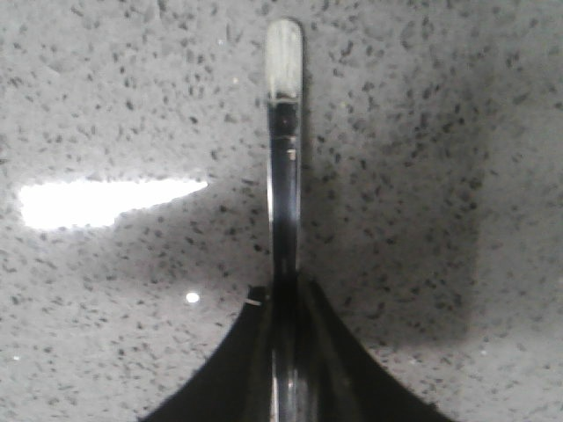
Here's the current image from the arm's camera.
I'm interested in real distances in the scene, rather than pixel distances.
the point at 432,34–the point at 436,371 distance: 9.6 centimetres
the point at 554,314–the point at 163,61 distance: 12.9 centimetres
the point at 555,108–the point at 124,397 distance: 14.7 centimetres
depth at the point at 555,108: 11.0 centimetres
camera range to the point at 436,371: 13.2 centimetres
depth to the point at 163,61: 10.8 centimetres
